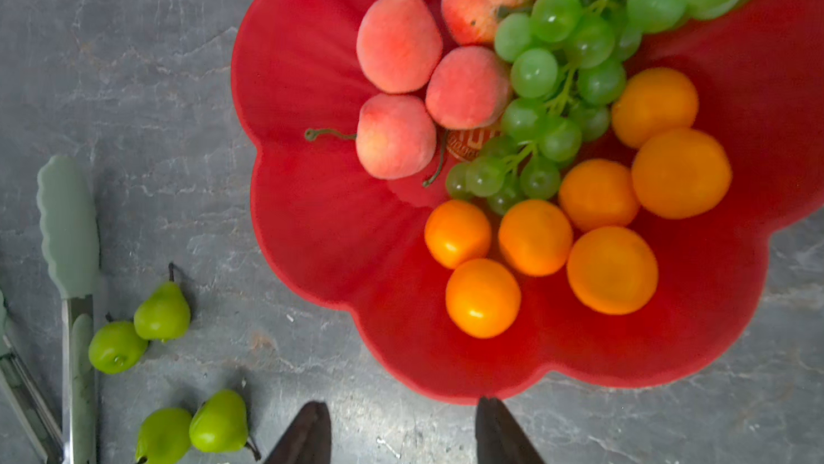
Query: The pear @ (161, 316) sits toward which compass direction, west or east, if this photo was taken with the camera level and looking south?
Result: east
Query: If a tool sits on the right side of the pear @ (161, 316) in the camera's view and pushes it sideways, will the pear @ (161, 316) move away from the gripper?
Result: yes
